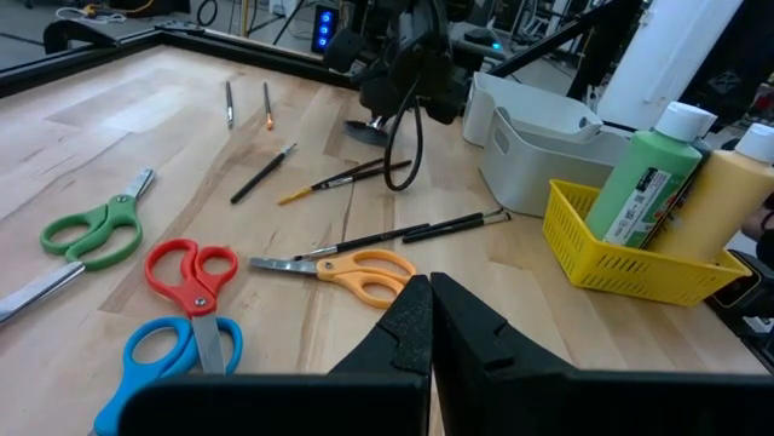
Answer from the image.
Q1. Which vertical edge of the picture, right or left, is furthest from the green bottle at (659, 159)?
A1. left

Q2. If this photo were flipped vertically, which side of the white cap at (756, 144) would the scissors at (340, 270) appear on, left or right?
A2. left

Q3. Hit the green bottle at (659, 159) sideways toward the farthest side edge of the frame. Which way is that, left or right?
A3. left

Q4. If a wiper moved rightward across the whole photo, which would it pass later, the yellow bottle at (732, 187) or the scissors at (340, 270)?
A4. the yellow bottle

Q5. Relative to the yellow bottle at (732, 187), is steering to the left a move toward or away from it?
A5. away from

